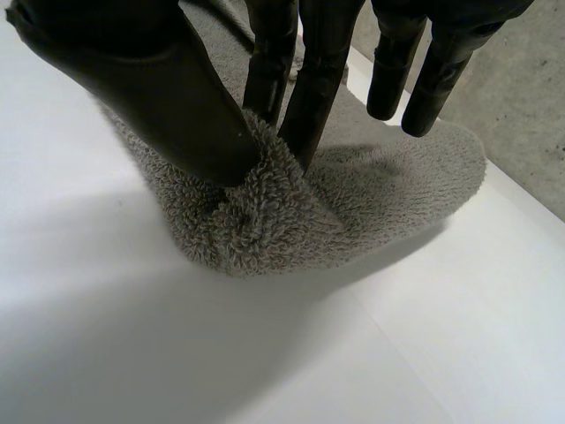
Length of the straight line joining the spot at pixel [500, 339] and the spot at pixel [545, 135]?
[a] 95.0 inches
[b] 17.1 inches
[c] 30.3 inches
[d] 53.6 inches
b

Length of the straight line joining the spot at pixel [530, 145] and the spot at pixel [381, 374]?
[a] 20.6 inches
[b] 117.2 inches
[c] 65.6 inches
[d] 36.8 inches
a

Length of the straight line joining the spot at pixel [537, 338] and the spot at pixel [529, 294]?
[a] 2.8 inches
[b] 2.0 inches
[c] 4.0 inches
b

